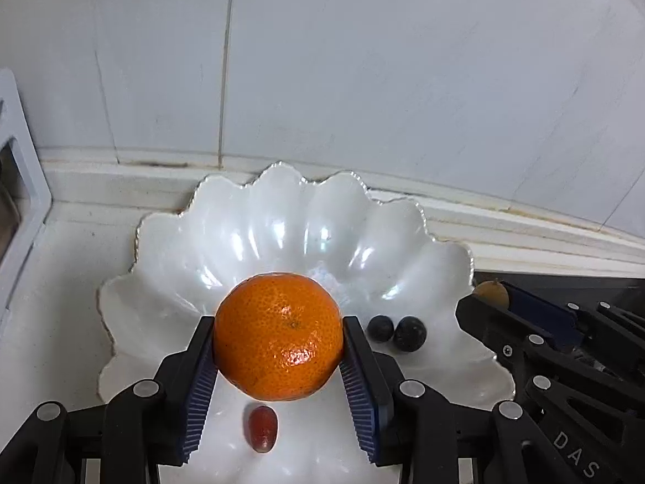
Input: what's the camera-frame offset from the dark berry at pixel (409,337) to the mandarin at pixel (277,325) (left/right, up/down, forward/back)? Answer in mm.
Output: left: 103 millimetres, then up: 53 millimetres, then back: 146 millimetres
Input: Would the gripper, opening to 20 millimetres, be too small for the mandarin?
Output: yes
